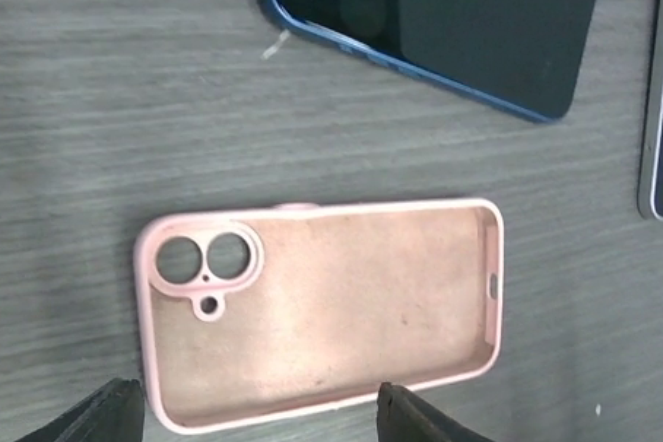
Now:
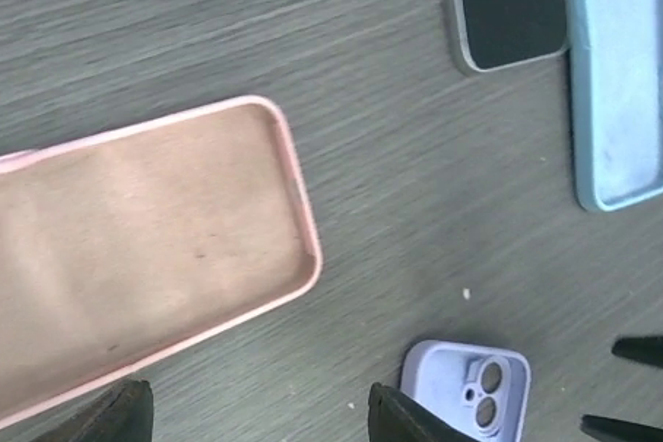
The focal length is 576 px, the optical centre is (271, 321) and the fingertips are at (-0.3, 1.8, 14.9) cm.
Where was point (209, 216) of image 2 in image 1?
[420, 290]
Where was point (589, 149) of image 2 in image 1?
out of view
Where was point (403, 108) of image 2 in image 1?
[588, 235]
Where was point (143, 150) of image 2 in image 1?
[389, 224]
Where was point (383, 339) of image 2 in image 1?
[522, 432]
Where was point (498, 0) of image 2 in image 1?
out of view
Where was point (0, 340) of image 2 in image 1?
[240, 353]
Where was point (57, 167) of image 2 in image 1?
[324, 222]
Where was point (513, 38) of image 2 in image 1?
out of view
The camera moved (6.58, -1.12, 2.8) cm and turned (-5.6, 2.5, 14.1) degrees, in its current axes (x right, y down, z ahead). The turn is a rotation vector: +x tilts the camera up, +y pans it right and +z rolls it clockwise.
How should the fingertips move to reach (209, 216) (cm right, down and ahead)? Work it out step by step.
Match in image 1: (420, 290)
Lens distortion: small
Corrected for the turn = (420, 290) rotated by (5.6, -2.5, -14.1) degrees = (377, 202)
Disparity in x = 377 − 209 = 168 px
Pixels from centre = 377 − 271 = 106 px
Depth = (focal length × move right − pixels from centre × move ahead) / disparity = (576 × 6.58 − 106 × 2.8) / 168 = (3790.08 − 296.8) / 168 = 3493.28 / 168 = 20.8 cm
Right of the camera = (x − centre x) × depth / focal length = (209 − 271) × 20.8 / 576 = -2.2 cm
Down from the camera = (y − centre y) × depth / focal length = (216 − 321) × 20.8 / 576 = -3.8 cm
From the fingertips = (right, down, depth) − fingertips = (-2.2, -3.8, 20.8) − (-0.3, 1.8, 14.9) = (-1.9, -5.6, 5.9) cm
Between the fingers? no
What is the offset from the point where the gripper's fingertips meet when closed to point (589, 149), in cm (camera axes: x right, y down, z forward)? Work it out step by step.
Match in image 1: out of view, so can't triangulate
Estimated depth ≈ 28.9 cm
Right of the camera ≈ 16.2 cm
Down from the camera ≈ -8.7 cm
From the fingertips = (right, down, depth) − fingertips = (16.2, -8.7, 28.9) − (-0.3, 1.8, 14.9) = (16.5, -10.5, 14.0) cm
Between the fingers? no
